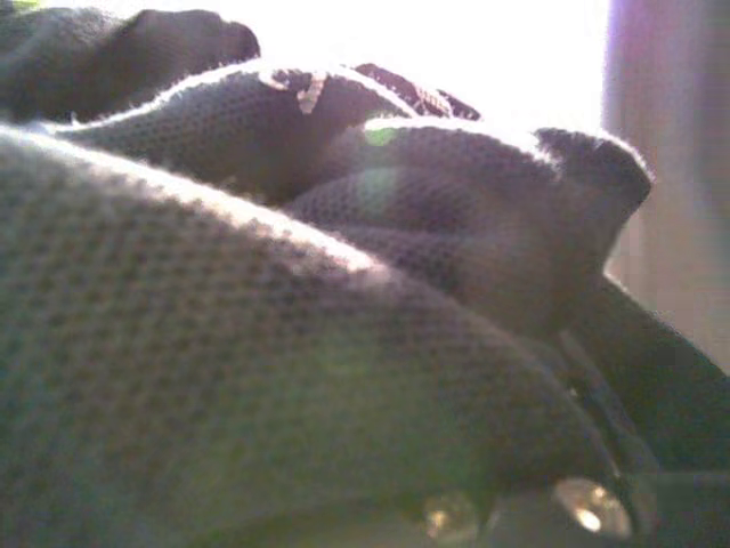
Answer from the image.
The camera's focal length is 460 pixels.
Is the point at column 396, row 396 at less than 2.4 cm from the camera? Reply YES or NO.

NO

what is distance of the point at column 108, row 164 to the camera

It's 5.0 cm away.

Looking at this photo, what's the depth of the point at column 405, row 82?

Looks like 6.5 cm.

